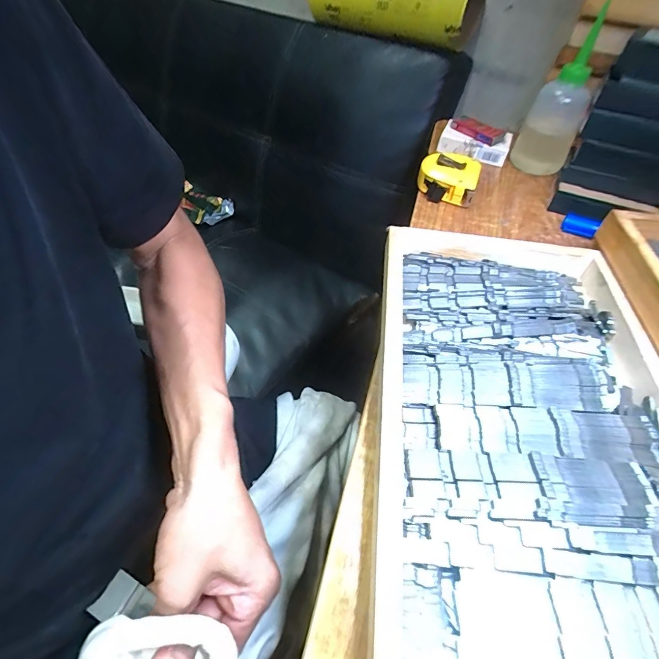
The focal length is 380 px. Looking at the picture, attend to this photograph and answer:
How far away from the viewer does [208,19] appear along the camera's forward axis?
1.04m

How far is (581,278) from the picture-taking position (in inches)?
14.03

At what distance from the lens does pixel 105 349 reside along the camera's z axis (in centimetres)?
28.1

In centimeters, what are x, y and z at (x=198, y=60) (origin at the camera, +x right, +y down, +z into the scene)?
(-37.1, -76.0, 106.5)

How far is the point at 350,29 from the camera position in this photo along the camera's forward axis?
0.77 meters

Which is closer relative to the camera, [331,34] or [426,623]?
[426,623]

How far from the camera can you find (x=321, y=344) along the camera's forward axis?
2.613 ft

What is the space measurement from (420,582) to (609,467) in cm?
13.7

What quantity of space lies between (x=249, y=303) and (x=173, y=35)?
90.4 centimetres

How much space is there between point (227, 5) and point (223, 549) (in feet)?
4.18

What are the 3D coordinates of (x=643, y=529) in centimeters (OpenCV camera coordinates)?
(17.4, 11.0, 20.9)

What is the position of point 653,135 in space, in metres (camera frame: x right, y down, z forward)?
(0.359, -0.215, 0.418)

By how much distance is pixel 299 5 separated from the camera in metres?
0.84

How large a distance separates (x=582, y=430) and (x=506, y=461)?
59 mm

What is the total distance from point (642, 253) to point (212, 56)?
1163 mm

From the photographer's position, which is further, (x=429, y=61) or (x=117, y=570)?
(x=429, y=61)

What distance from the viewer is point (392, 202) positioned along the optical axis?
798mm

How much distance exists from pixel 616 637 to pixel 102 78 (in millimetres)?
438

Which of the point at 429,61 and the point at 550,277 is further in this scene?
the point at 429,61

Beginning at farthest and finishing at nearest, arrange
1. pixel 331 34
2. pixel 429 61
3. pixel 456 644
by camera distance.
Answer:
pixel 331 34
pixel 429 61
pixel 456 644

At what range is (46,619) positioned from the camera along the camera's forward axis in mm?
254

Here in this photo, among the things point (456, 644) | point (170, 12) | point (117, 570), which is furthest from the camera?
point (170, 12)

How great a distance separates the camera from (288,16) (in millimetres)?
875
